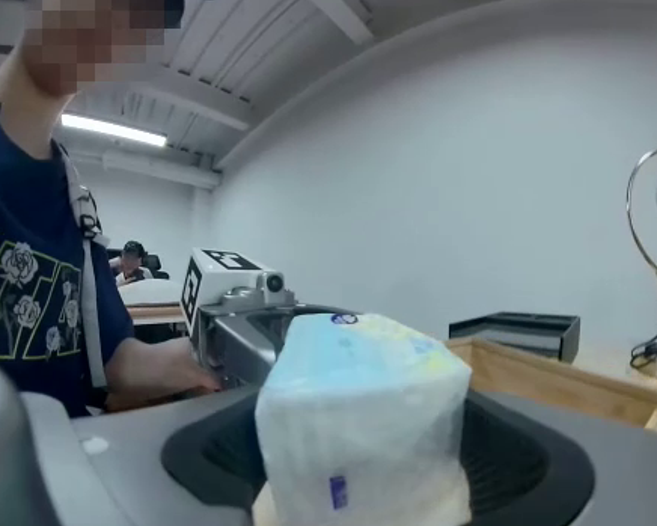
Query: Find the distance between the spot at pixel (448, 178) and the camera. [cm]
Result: 105
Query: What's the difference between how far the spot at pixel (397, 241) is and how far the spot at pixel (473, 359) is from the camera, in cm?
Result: 98
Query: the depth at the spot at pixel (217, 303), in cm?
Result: 19
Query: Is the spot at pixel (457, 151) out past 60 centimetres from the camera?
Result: yes
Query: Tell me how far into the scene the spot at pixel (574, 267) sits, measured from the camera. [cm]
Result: 63
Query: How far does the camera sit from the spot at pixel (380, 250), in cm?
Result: 131
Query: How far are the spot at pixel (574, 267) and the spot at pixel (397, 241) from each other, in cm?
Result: 90
